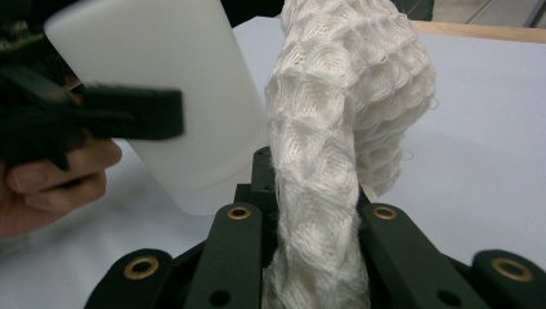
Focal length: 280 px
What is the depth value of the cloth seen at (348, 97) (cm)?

Roughly 7 centimetres.

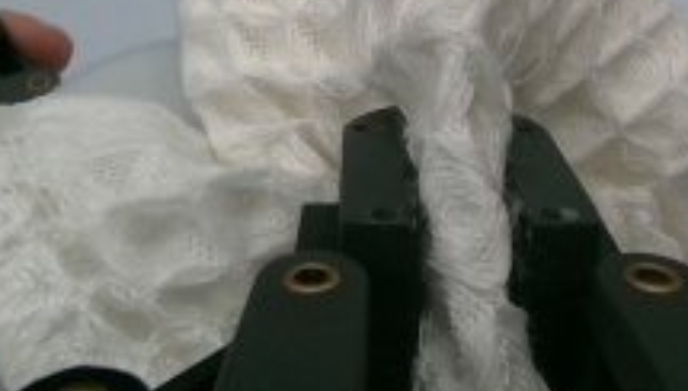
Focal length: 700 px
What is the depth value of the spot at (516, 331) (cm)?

Roughly 8 centimetres.

